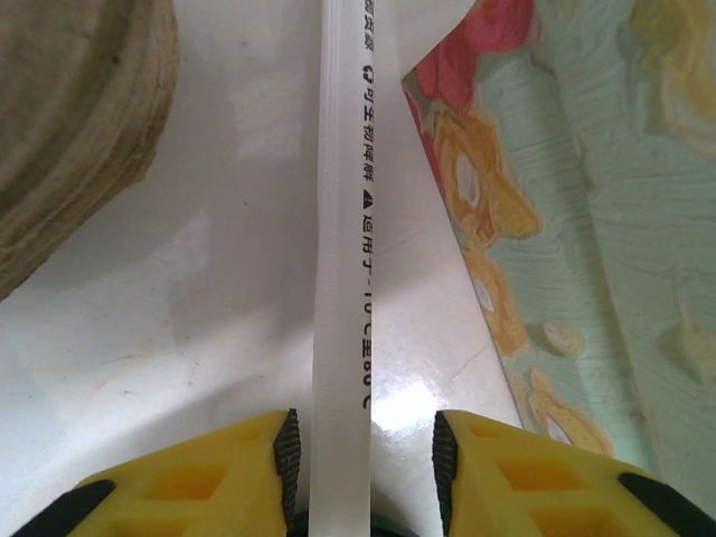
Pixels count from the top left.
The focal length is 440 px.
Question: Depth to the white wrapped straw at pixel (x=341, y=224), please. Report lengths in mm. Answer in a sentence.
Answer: The camera sees the white wrapped straw at pixel (x=341, y=224) at a depth of 80 millimeters.

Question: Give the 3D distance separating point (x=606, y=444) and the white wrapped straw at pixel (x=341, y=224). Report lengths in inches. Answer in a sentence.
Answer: The actual distance between point (x=606, y=444) and the white wrapped straw at pixel (x=341, y=224) is close to 2.9 inches.

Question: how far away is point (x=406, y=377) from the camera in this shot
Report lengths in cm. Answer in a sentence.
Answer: The estimated depth of point (x=406, y=377) from the camera is 13.7 centimeters.

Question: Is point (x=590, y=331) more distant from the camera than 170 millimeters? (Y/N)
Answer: N

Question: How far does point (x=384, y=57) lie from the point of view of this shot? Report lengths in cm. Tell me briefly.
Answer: The distance between the lens and point (x=384, y=57) is 12.0 centimeters.

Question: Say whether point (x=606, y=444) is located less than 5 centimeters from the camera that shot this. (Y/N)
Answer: N

